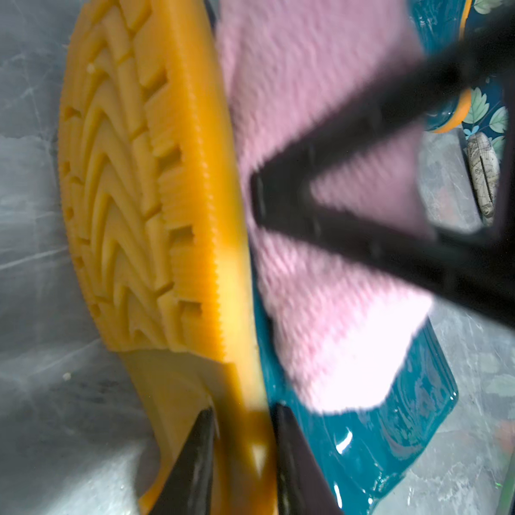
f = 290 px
**Measure how far the pink cloth at <301, 50> is from the gripper's fingertips. Use centimeters.**
9.8 centimetres

